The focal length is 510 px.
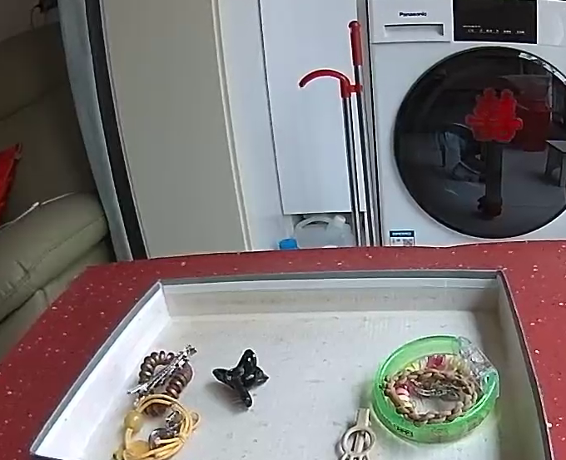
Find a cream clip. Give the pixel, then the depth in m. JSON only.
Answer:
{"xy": [354, 454], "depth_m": 0.256}

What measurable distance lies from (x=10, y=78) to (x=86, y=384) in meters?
1.49

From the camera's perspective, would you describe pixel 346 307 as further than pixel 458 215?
No

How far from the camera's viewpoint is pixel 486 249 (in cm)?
48.7

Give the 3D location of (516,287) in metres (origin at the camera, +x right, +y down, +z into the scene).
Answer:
(0.201, 0.045, 0.409)

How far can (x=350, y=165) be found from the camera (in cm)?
108.9

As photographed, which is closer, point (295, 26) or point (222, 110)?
point (222, 110)

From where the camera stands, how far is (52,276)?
982mm

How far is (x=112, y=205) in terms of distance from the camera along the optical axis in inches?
46.59

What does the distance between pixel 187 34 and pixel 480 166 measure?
0.75 meters

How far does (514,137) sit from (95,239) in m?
1.03

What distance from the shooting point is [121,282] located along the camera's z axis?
21.84 inches

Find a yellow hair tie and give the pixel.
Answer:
(156, 430)

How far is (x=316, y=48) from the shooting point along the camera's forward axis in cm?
123.0

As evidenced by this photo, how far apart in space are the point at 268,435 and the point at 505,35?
1100mm

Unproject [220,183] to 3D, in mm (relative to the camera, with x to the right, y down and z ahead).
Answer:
(-132, -100, 1082)

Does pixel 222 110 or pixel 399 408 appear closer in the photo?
pixel 399 408

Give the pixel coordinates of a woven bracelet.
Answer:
(433, 387)

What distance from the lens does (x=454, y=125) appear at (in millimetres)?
1181

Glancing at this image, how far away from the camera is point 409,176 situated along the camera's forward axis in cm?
125.8
